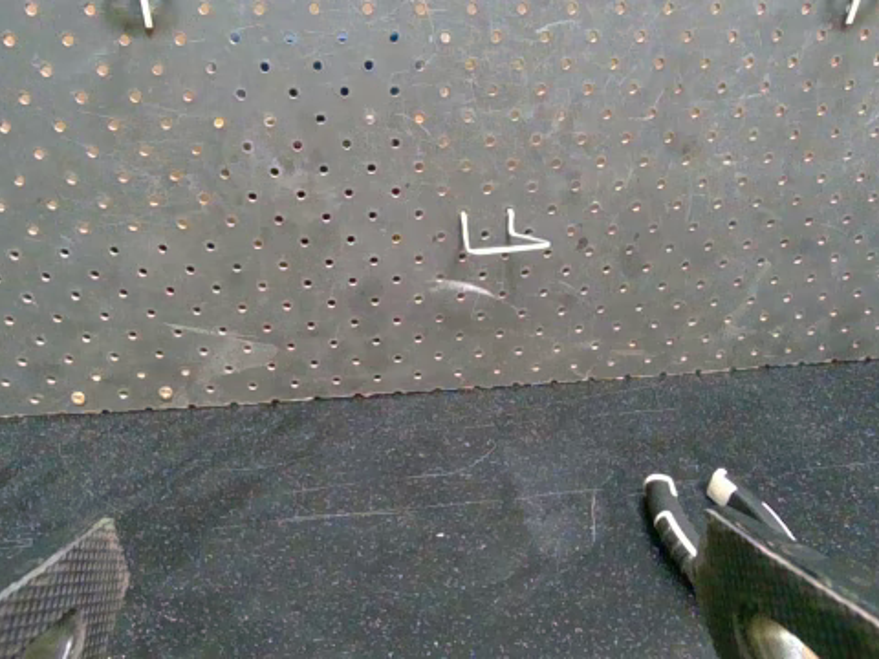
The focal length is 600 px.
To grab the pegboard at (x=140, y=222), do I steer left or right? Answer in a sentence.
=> To line up with the pegboard, the gripper must shift left.
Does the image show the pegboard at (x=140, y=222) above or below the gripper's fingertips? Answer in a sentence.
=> The pegboard at (x=140, y=222) appears above the gripper's fingertips in the image.
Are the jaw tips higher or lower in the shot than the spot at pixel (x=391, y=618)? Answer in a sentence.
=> In the shot, the jaw tips appear higher than the spot at pixel (x=391, y=618).
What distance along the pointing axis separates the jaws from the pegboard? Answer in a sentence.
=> The fingertips would come level with the pegboard after a forward move of 0.234 m.
